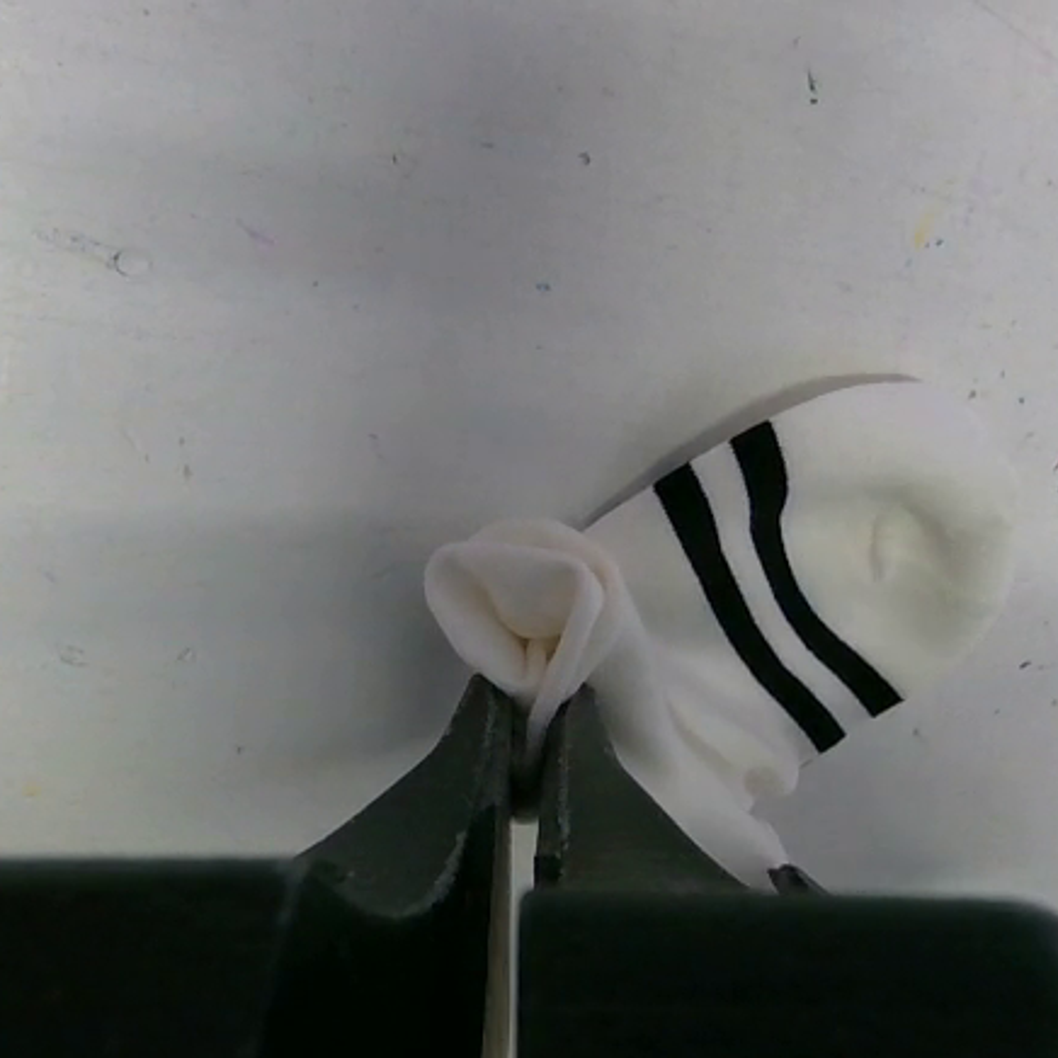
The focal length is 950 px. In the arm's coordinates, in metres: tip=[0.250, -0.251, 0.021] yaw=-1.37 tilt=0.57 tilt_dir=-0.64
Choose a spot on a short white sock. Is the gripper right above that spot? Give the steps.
Short white sock: pixel (760, 605)
Going straight down, the gripper lands at: (510, 655)
Gap right in the image ≈ 0.044 m
Gap up in the image ≈ 0.002 m
Image right, in the arm's axes = (cos(yaw), sin(yaw)) = (cos(-1.37), sin(-1.37)) = (0.199, -0.980)
Image up, in the arm's axes = (-sin(yaw), cos(yaw)) = (0.980, 0.199)
Move = gap right * image right + gap up * image up = 0.044 * (0.199, -0.980) + 0.002 * (0.980, 0.199) = (0.011, -0.043) m
Target = tip + move = (0.250, -0.251) + (0.011, -0.043) = (0.261, -0.294) m
Distance to move = sqrt(0.011^2 + (-0.043)^2) = 0.044 m
Lined up (within 0.02 m)? 0.044 >= 0.02, so no
